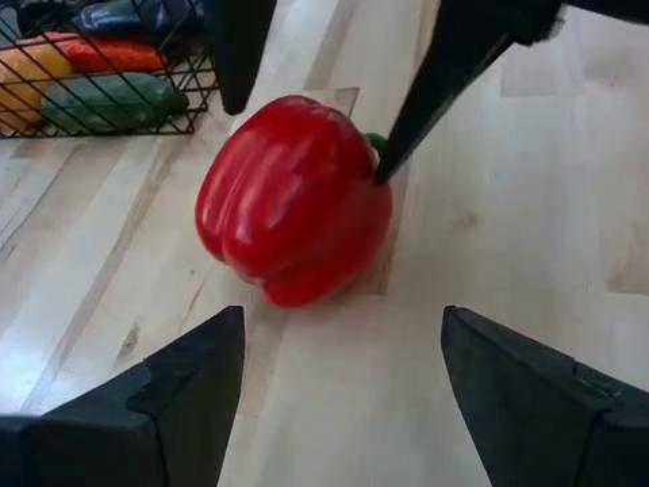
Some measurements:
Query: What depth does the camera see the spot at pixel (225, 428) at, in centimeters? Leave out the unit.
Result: 8.7
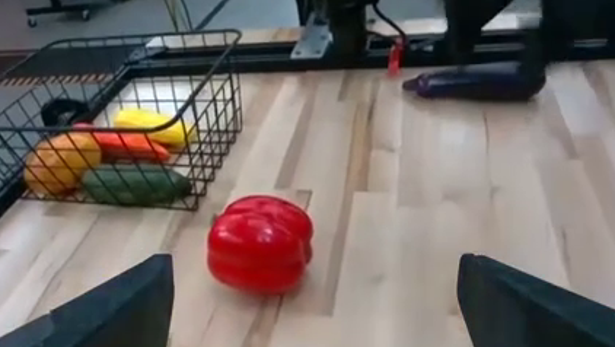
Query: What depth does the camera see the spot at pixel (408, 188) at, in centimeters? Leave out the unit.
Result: 48.8
